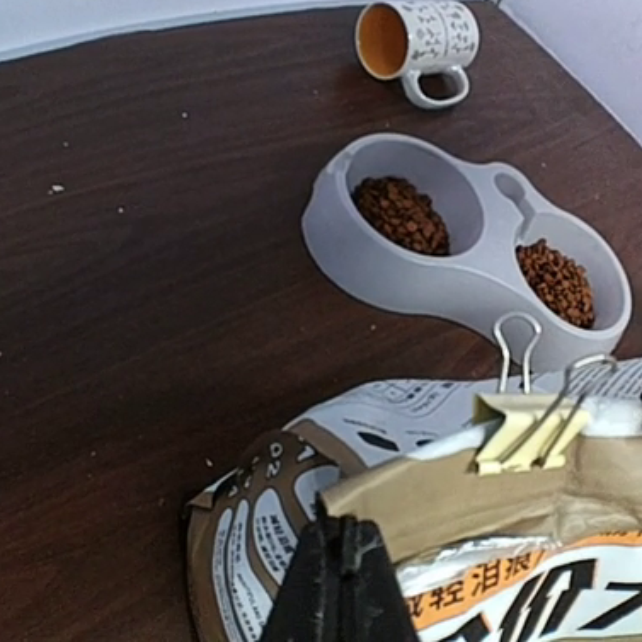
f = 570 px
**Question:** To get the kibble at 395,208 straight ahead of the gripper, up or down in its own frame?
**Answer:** Go down.

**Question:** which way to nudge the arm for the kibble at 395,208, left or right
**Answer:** The kibble at 395,208? right.

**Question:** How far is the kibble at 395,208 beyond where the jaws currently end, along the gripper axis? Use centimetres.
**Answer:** About 38.3 centimetres along the axis.

